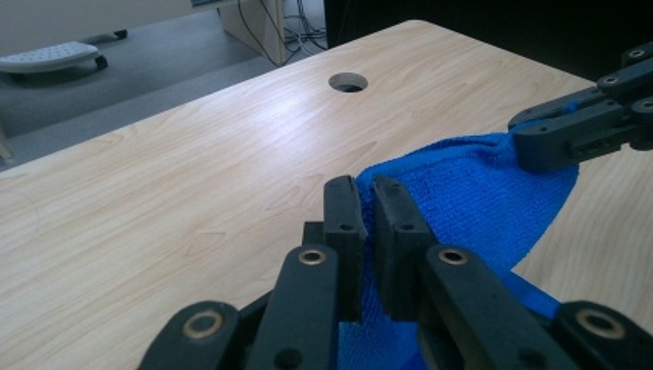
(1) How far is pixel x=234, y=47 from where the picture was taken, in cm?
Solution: Its depth is about 177.7 cm.
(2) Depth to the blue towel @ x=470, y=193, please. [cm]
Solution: Looks like 12.7 cm.
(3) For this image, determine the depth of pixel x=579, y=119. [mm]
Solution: Approximately 140 mm.
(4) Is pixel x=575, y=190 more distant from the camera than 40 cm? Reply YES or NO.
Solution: NO
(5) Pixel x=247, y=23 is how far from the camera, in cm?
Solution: 172.5 cm or so.
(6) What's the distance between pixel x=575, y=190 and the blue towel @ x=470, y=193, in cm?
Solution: 24.0 cm
